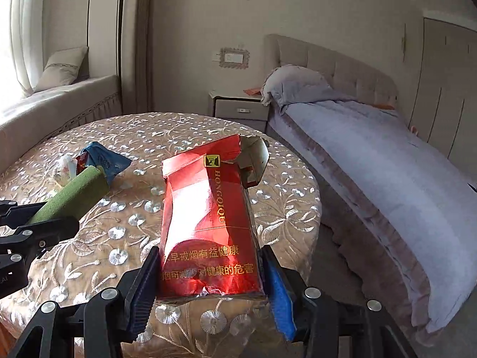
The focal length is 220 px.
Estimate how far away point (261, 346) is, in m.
0.374
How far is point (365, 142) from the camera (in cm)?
81.9
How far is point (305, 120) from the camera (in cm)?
121.9
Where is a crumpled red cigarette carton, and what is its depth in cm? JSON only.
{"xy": [207, 228], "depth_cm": 10.1}
